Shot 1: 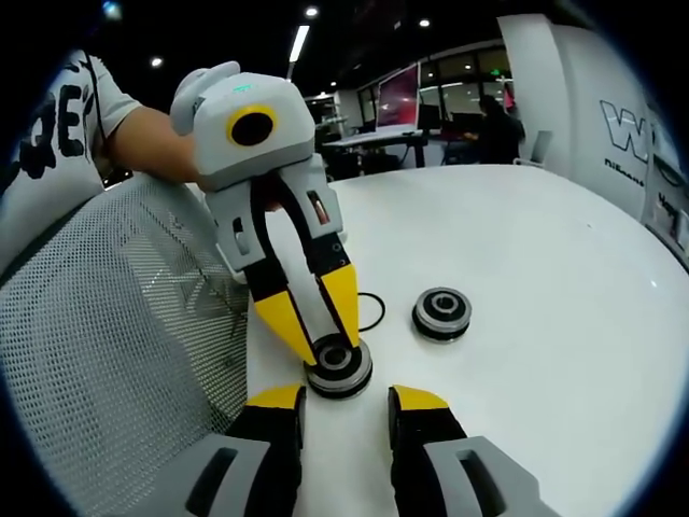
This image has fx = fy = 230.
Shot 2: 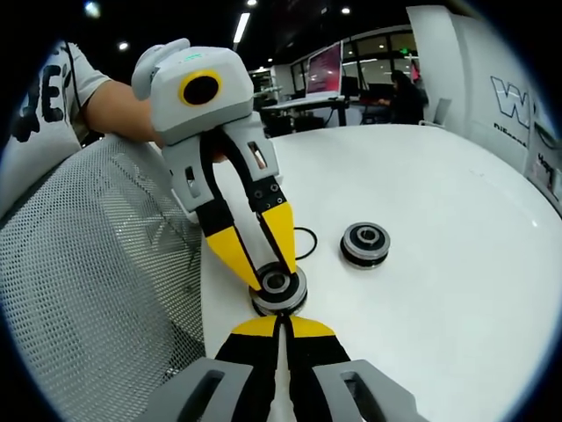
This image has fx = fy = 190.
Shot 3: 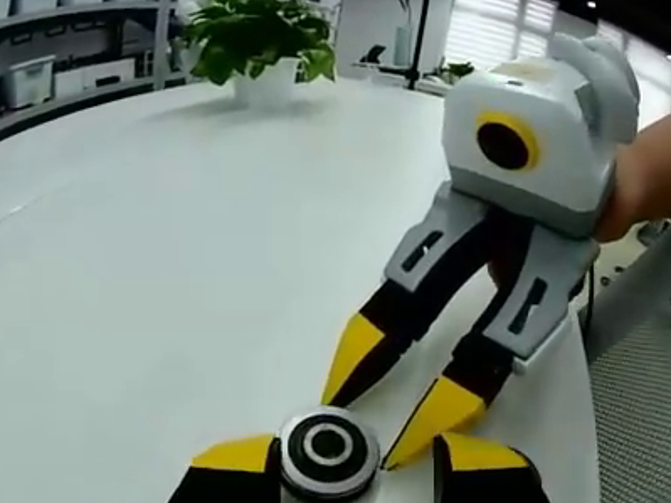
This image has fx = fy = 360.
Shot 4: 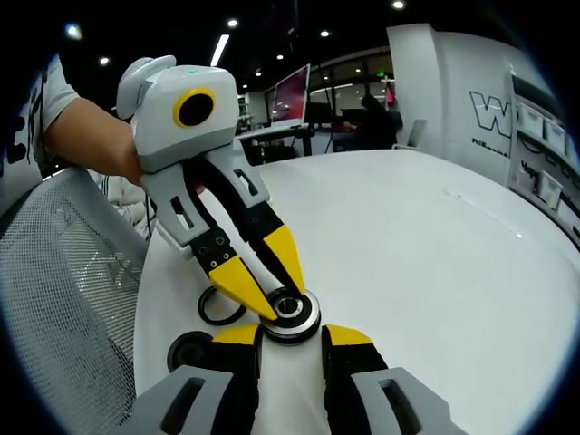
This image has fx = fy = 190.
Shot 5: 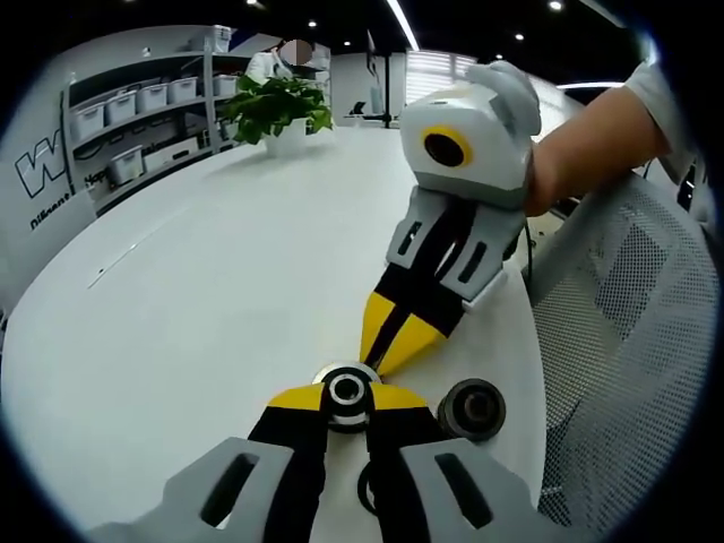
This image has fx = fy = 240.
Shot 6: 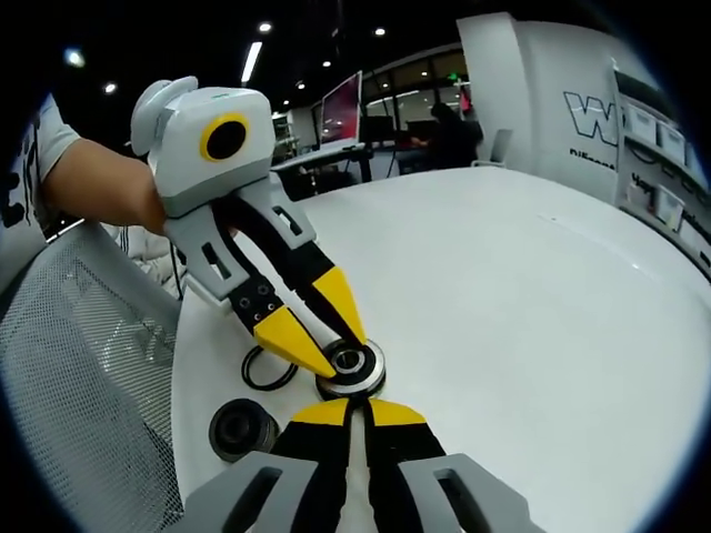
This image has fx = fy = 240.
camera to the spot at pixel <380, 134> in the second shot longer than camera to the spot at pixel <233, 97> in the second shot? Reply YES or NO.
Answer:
YES.
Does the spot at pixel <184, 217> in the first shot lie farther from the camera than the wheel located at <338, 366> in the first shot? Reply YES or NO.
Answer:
YES.
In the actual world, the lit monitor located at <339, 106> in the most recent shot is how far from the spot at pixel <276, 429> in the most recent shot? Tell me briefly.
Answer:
About 32.8 inches apart.
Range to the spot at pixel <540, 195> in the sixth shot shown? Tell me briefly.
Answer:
18.0 inches or so.
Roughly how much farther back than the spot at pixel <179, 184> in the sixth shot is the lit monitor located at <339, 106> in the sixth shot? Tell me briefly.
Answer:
About 21.3 inches.
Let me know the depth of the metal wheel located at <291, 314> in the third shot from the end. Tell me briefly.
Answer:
4.6 inches, roughly.
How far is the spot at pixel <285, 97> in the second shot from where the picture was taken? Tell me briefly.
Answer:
Estimated at 162.3 inches.
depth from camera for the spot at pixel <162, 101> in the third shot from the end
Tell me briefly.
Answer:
Depth: 2.6 inches.
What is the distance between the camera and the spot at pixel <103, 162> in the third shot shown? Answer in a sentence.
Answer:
It's roughly 16.7 inches from the lens.
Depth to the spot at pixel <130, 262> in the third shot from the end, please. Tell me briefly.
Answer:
8.2 inches or so.
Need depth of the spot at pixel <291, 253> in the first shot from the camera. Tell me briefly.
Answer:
Roughly 11.1 inches.
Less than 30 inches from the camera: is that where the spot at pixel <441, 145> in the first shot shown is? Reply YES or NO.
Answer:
NO.
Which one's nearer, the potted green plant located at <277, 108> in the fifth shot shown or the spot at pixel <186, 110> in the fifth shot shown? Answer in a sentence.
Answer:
The nearer one is the potted green plant located at <277, 108> in the fifth shot shown.
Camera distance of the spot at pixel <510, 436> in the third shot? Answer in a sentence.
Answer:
It's about 5.9 inches away.
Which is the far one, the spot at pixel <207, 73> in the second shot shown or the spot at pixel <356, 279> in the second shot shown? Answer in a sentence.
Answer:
I think the spot at pixel <356, 279> in the second shot shown.
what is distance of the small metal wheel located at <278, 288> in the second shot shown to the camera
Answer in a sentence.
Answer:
The camera is 4.8 inches from the small metal wheel located at <278, 288> in the second shot shown.
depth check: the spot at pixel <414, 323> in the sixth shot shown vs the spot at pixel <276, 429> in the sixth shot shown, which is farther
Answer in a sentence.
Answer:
My answer is the spot at pixel <414, 323> in the sixth shot shown.
